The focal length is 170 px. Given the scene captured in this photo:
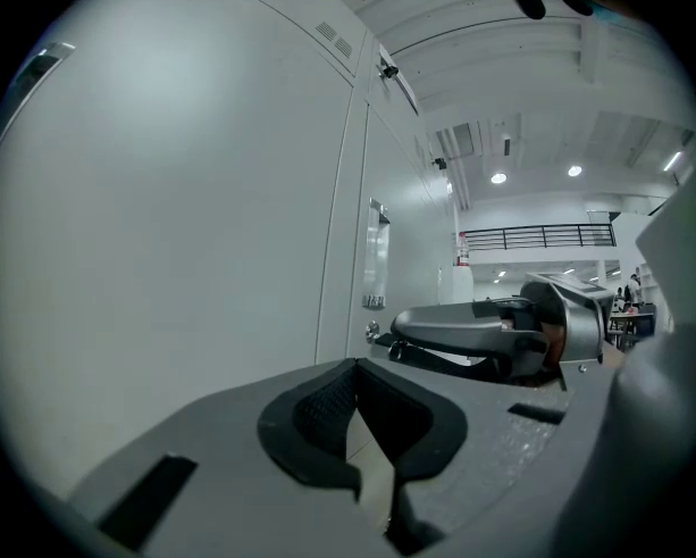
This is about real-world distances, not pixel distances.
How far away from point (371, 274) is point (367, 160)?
11.8cm

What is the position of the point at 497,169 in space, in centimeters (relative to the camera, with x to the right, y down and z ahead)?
(461.5, -337.6, 370.3)

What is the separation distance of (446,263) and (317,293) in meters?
0.501

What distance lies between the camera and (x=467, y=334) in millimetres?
97

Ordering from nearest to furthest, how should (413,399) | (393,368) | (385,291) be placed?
(413,399) < (393,368) < (385,291)

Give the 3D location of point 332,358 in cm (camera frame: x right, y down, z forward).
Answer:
(-1.2, 5.8, 11.8)

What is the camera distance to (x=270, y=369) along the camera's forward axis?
0.082 meters

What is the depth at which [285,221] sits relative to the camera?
0.300 ft

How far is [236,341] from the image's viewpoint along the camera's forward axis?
0.070m

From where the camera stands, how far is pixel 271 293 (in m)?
0.086

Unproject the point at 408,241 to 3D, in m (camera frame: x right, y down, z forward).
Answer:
(0.084, -0.053, 0.230)

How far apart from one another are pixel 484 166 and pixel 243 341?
6.574 m

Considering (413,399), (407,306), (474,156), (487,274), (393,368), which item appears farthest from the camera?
(487,274)

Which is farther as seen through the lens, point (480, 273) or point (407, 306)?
point (480, 273)

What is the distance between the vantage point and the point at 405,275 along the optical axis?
0.725ft

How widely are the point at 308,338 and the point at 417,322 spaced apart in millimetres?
80

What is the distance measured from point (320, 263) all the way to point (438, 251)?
1.235 ft

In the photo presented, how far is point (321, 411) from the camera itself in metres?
0.069

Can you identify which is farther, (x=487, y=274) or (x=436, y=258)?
(x=487, y=274)

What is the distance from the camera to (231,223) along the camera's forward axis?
0.227 ft

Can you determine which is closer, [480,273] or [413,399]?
[413,399]

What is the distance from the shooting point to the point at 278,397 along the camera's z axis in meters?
0.062

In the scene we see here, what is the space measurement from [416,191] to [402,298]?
0.197 meters
